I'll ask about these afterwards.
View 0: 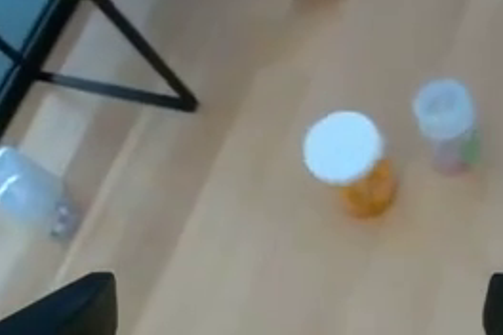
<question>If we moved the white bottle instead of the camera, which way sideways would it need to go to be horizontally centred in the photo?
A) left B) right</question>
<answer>B</answer>
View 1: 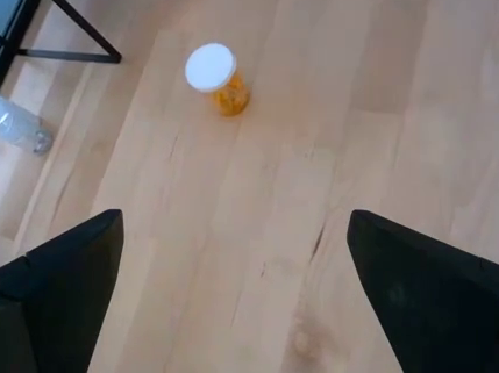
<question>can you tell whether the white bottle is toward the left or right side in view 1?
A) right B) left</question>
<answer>B</answer>
